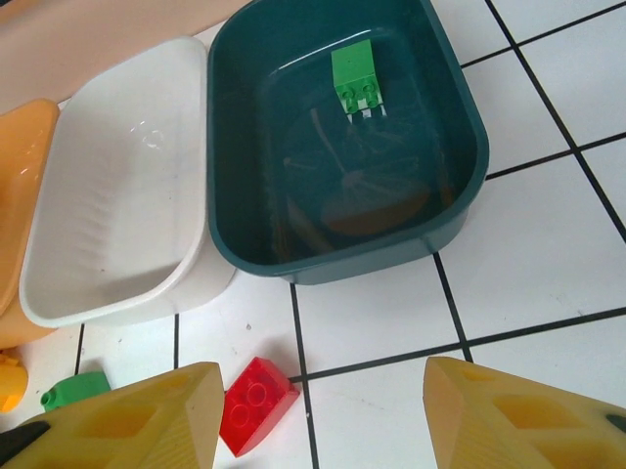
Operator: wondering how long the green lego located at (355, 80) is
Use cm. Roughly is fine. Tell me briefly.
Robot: I'd guess 5 cm.
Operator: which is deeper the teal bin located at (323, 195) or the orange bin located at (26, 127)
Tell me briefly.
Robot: the orange bin
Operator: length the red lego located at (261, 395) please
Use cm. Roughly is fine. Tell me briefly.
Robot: It's 5 cm long.
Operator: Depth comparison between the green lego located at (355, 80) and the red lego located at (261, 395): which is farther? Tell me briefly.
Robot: The green lego is deeper.
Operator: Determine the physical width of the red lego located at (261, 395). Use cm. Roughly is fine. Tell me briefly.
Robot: Just about 4 cm.
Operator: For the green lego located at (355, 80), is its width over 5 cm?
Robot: no
